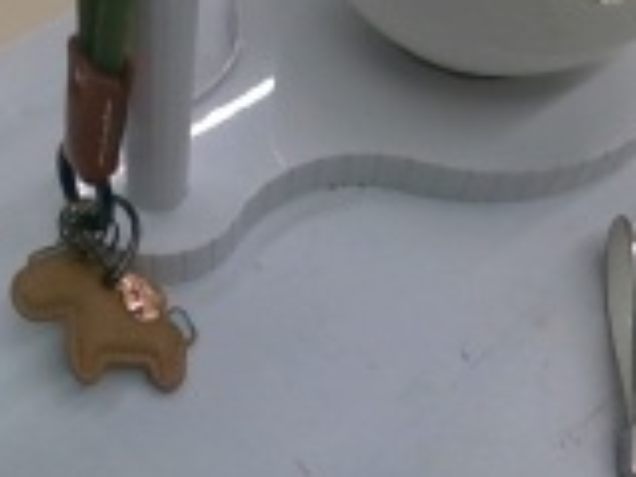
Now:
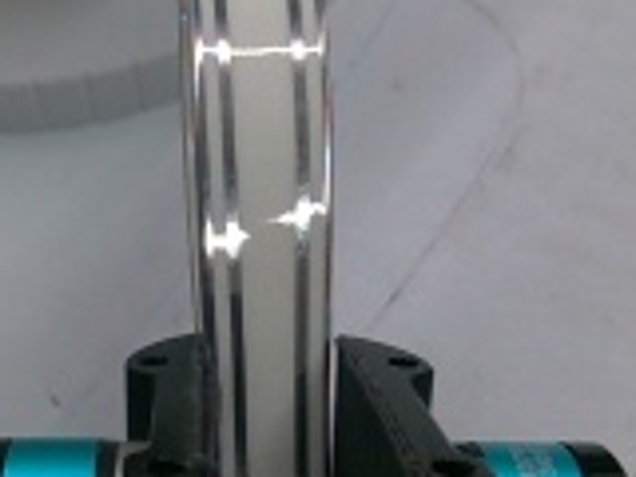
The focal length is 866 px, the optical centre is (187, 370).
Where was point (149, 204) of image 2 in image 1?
[520, 255]
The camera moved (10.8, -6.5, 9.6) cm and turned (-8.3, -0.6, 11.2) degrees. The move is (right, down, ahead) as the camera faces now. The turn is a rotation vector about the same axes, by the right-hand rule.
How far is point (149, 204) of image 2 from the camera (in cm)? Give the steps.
Same point in image 1: (520, 255)
Lens distortion: small
With the camera's turn undone = (520, 255) rotated by (8.3, 0.6, -11.2) degrees = (500, 57)
Shift in x = 500 - 149 = 351 px
Pixels from centre = 500 - 187 = 313 px
Depth = (focal length · move right - pixels from centre · move ahead) / shift = (866 · 10.8 - 313 · 9.6) / 351 = (9352.8 - 3004.8) / 351 = 6348 / 351 = 18.1 cm
